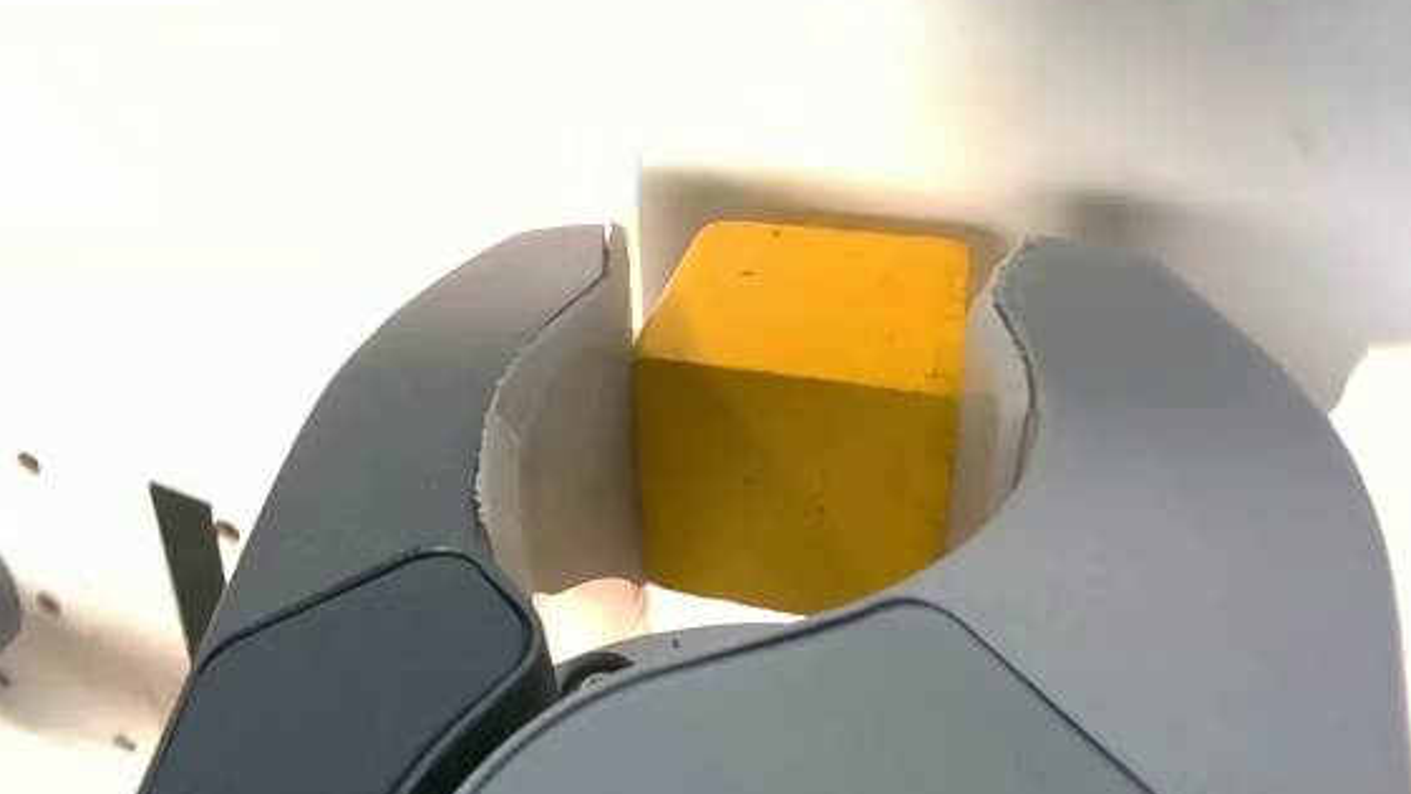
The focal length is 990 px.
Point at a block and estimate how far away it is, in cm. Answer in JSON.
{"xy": [797, 359], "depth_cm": 11.4}
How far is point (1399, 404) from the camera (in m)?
0.147
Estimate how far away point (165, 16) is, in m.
0.179
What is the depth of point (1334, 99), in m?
0.128
